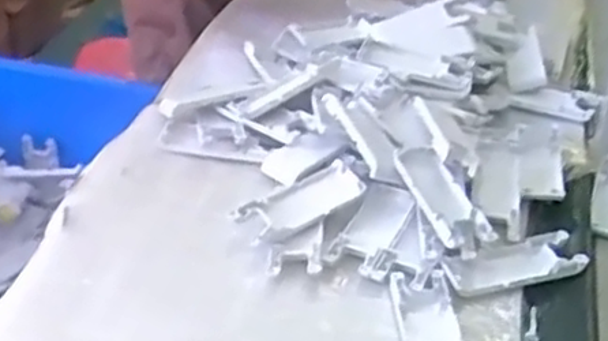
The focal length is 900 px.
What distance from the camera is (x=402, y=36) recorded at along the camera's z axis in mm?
939

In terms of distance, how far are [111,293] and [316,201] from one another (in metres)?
0.17

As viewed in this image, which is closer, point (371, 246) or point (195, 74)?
point (371, 246)

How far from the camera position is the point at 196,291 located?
64.3 cm

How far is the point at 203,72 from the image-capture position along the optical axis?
3.017 ft

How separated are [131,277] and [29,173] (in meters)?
0.47

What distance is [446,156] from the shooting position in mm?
729

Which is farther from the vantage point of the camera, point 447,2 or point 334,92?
point 447,2

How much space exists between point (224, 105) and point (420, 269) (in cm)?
25.3

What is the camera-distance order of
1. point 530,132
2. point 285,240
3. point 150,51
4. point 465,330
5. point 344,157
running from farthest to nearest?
point 150,51 > point 530,132 > point 344,157 > point 285,240 > point 465,330

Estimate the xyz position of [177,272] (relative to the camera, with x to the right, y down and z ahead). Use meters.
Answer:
(-0.092, 0.074, 0.661)

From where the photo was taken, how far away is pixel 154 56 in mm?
1236

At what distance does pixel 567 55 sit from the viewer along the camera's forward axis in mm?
1017

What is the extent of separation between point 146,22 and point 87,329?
69.2 centimetres

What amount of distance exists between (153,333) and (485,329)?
0.23m

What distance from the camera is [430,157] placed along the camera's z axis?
73.2cm

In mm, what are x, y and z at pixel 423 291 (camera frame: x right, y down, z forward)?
(86, 87, 644)

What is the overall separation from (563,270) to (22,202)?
2.209 ft

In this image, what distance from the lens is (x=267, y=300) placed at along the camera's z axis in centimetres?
63.6

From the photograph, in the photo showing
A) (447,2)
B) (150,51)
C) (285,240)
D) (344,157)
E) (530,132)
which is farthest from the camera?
(150,51)

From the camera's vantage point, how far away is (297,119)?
779mm

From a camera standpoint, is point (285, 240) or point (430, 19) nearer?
point (285, 240)

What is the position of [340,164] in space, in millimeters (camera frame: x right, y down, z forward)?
(29, -5, 725)
